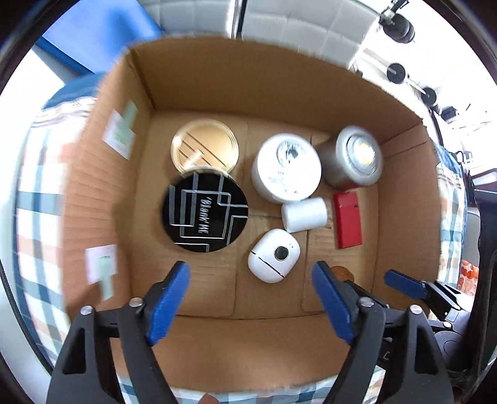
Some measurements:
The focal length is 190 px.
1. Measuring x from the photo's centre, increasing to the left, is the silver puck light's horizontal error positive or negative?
negative
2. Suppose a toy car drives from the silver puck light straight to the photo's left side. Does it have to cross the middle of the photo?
yes
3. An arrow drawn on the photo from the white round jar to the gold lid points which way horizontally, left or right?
left
